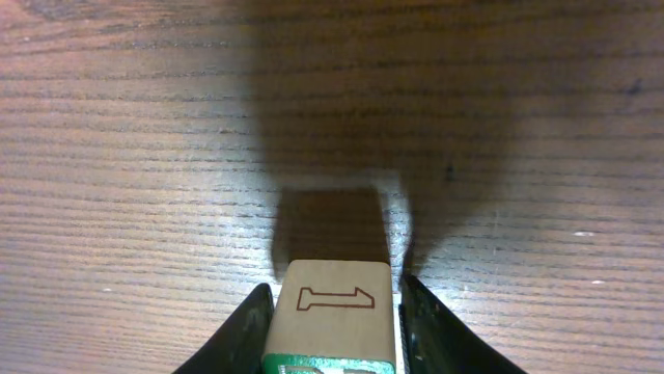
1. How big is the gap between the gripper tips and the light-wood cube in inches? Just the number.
0.7
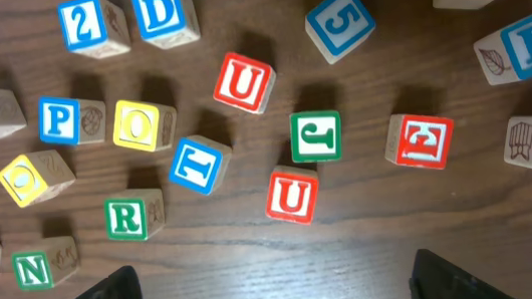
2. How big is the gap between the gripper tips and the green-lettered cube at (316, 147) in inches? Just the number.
4.8
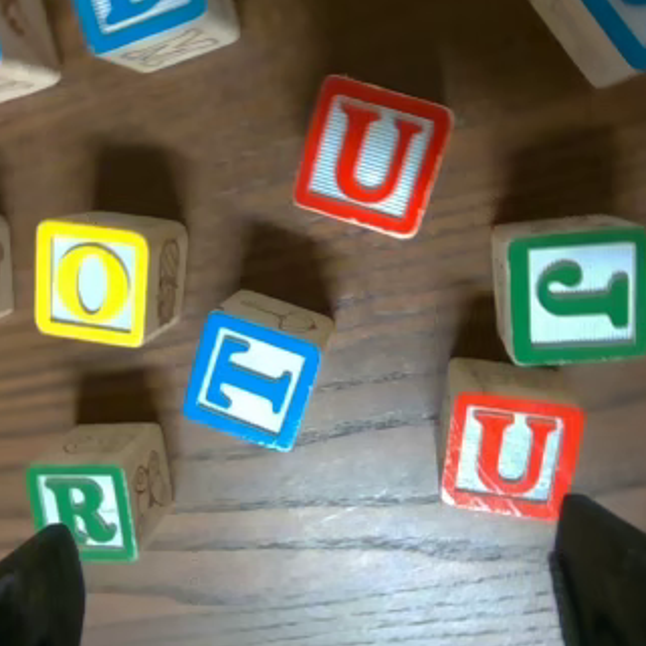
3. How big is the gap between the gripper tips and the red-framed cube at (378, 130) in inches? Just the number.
3.8
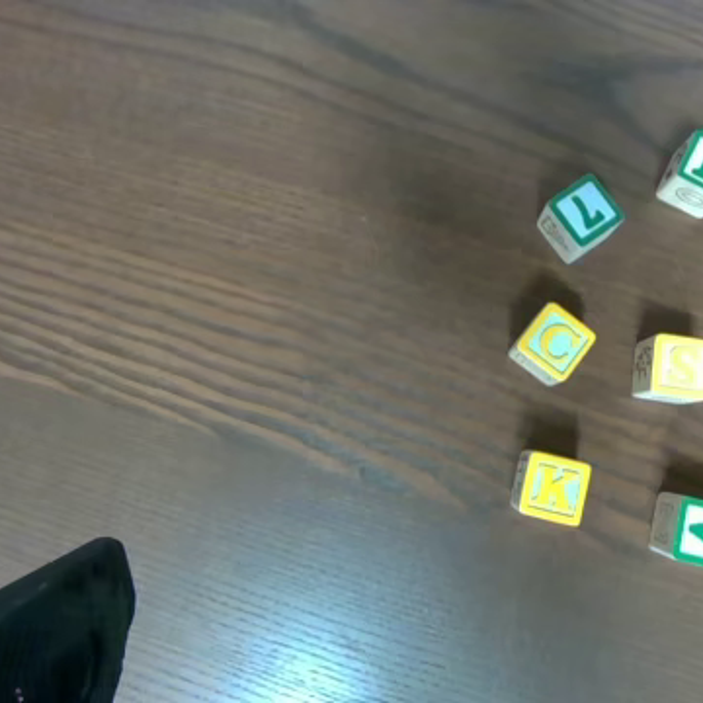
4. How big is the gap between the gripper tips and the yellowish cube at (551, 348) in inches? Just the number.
9.0
